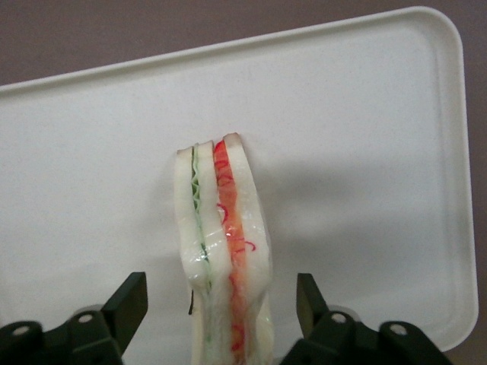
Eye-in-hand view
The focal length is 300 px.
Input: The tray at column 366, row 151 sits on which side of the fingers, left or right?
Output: right
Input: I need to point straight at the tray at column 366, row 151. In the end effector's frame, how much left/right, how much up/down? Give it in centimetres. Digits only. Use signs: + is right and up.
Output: [10.3, 6.8]
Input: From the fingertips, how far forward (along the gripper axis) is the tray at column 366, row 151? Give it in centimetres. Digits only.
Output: 6.9
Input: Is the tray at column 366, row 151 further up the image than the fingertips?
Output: yes
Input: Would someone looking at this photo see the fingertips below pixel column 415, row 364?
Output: no
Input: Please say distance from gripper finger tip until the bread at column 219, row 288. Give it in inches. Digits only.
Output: 0.6
